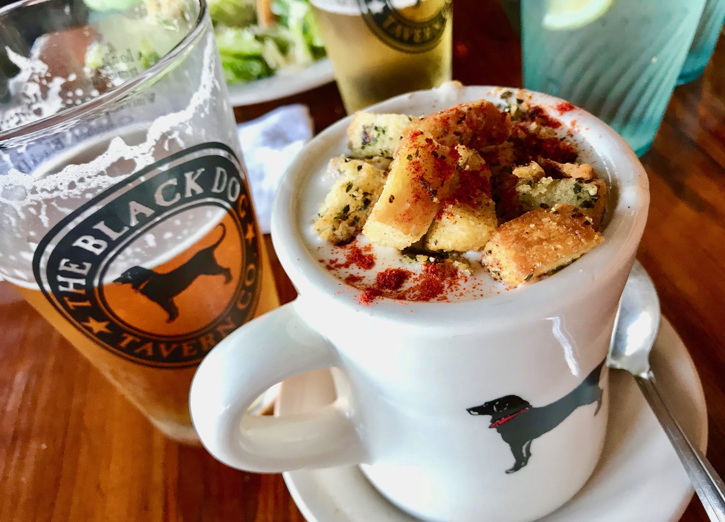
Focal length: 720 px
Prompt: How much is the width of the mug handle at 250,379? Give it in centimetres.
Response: 4 cm

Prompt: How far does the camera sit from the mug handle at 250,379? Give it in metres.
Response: 0.16 m

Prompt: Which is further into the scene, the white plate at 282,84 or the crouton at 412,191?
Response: the white plate

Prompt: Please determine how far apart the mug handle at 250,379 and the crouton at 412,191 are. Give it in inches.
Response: 2 in

